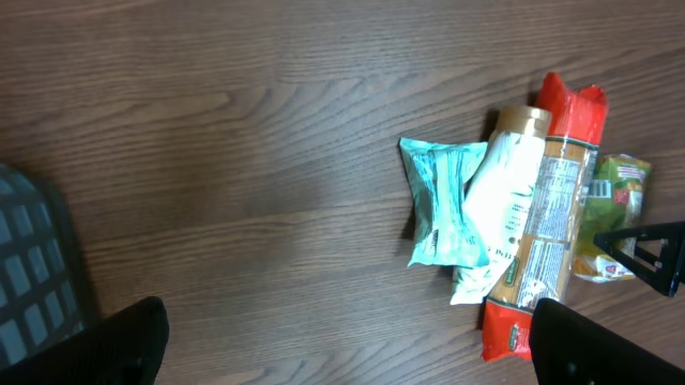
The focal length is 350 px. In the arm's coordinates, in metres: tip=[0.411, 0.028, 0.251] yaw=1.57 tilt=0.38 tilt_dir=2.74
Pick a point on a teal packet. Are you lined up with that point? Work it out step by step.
Teal packet: at (441, 165)
Spot straight below the gripper: (302, 199)
Error right in the picture ≈ 0.129 m
Error up in the picture ≈ 0.037 m
Picture right, in the arm's axes = (cos(yaw), sin(yaw)) = (cos(1.57), sin(1.57)) = (0.001, 1.000)
Picture up, in the arm's axes = (-sin(yaw), cos(yaw)) = (-1.000, 0.001)
Move = error right × picture right + error up × picture up = 0.129 × (0.001, 1.000) + 0.037 × (-1.000, 0.001) = (-0.037, 0.129) m
Goal = tip + move = (0.411, 0.028) + (-0.037, 0.129) = (0.374, 0.157) m
Length of the move = √((-0.037)² + 0.129²) = 0.134 m
Lined up (within 0.02 m)? 0.134 ≥ 0.02, so no
